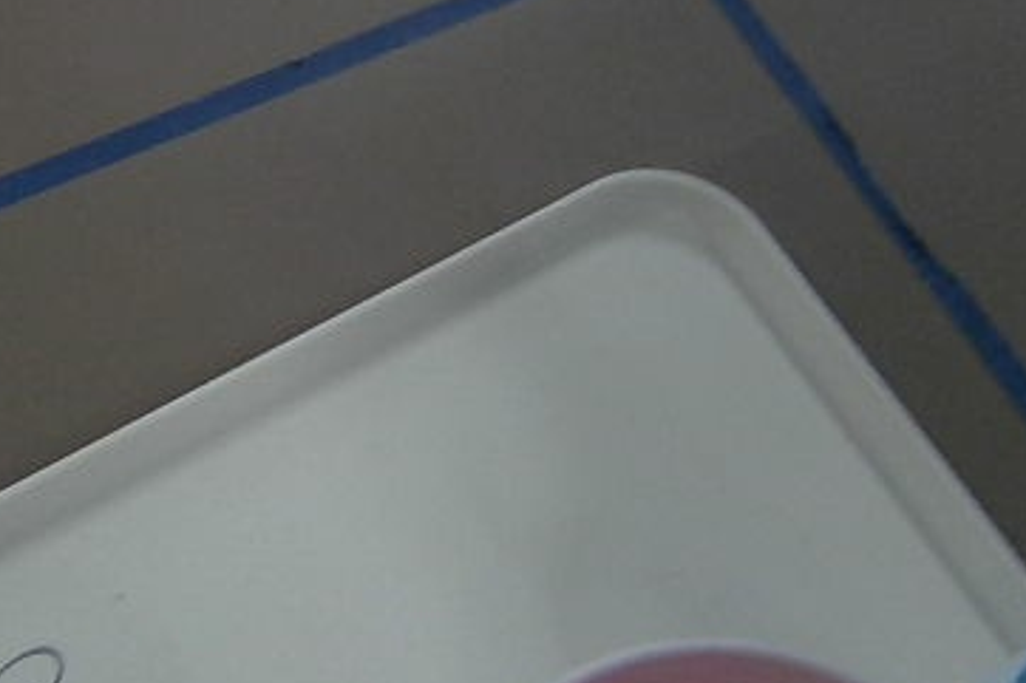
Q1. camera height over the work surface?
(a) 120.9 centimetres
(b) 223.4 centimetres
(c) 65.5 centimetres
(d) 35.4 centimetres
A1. d

